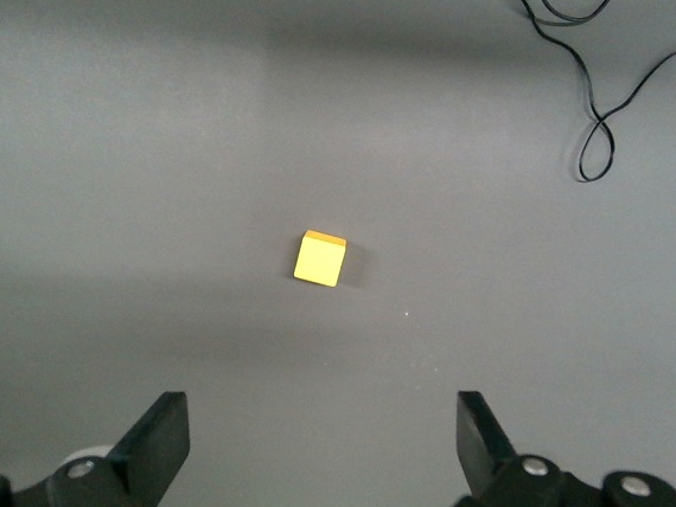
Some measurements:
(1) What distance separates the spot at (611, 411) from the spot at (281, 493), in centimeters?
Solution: 46.5cm
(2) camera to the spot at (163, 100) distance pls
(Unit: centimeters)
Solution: 55.2cm
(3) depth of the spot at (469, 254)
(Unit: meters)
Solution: 0.578m
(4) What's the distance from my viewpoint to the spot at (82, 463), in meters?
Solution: 0.106m
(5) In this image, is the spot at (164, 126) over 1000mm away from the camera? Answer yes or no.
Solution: No
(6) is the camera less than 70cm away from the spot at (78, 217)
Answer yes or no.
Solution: Yes
